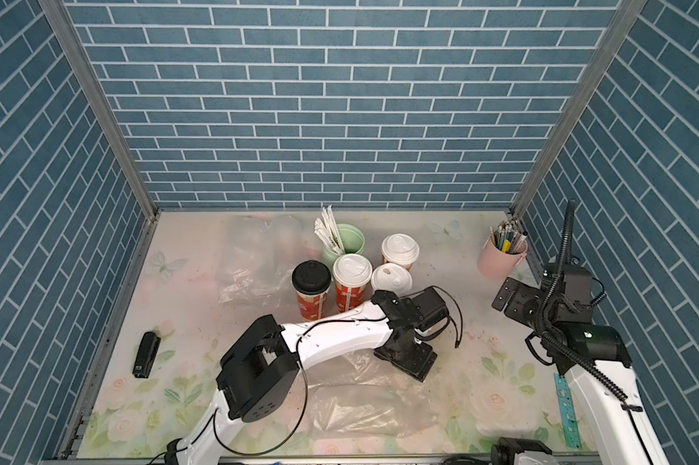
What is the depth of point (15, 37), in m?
0.718
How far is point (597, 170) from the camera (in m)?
0.929
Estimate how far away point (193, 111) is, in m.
1.003
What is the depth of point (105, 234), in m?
1.016
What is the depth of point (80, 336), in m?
0.910
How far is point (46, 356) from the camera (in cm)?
79.0
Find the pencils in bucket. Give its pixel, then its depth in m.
(510, 237), 0.965 m
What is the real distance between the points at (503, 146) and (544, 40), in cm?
29.1
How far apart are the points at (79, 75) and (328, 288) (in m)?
0.761
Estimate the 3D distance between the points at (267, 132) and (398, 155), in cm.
38.0
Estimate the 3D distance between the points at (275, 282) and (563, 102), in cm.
88.2
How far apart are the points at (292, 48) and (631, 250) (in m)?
0.864
